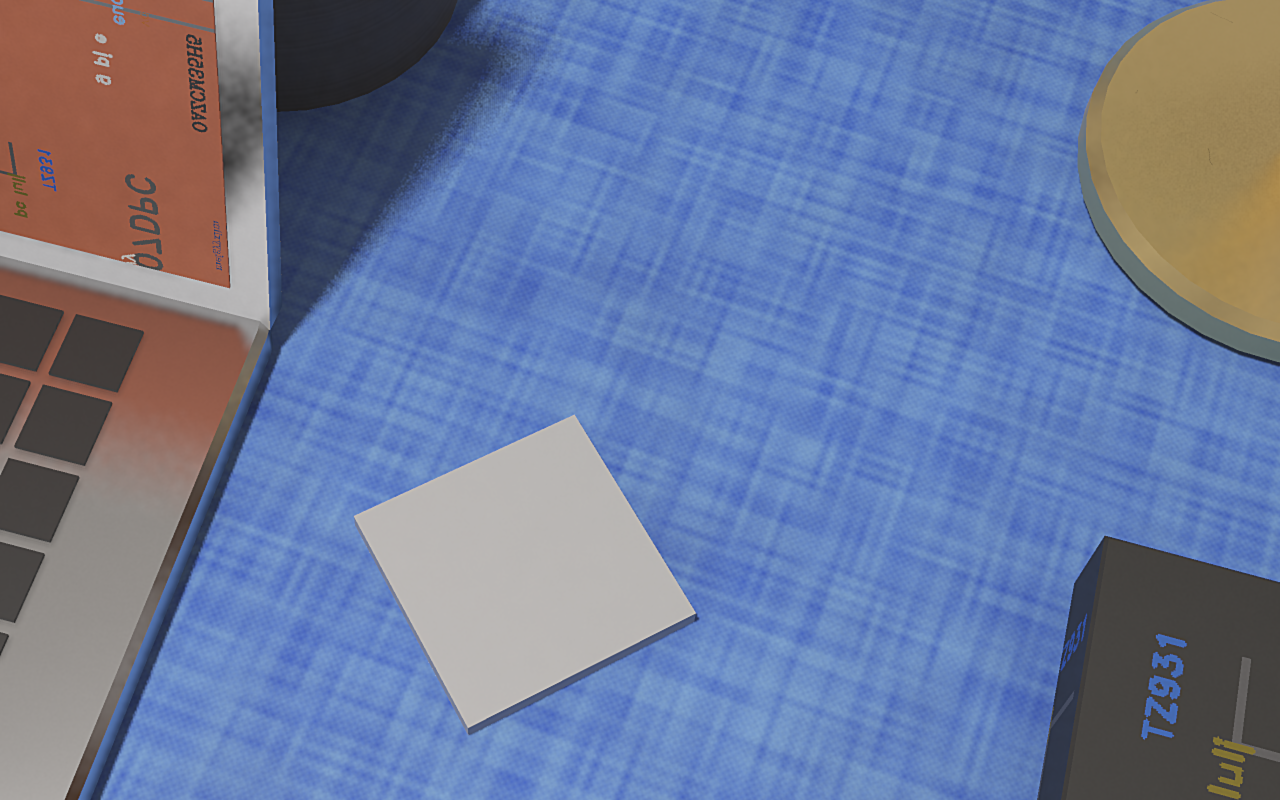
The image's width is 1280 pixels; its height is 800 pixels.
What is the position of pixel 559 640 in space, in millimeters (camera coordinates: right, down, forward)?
(-17, 52, 417)

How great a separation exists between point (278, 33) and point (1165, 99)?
0.219 m

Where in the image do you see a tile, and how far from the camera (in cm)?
[523, 572], 42.4 cm

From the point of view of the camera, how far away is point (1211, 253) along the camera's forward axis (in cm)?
46.6

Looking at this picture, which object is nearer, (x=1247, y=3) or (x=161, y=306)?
(x=161, y=306)

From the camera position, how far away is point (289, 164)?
0.478m

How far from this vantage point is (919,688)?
42.2cm

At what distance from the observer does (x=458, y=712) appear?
409 mm

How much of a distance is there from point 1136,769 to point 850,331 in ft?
0.421

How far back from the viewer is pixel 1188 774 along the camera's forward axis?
388 mm

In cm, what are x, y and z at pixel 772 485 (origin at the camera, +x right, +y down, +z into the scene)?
(3.0, 2.0, 44.4)

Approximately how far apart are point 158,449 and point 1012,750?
196mm

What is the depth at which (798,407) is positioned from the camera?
0.454m

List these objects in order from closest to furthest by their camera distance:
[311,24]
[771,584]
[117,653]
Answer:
1. [117,653]
2. [771,584]
3. [311,24]

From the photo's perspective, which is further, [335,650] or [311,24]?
[311,24]

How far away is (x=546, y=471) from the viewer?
436mm

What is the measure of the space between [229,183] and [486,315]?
75 mm

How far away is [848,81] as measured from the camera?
1.648 feet
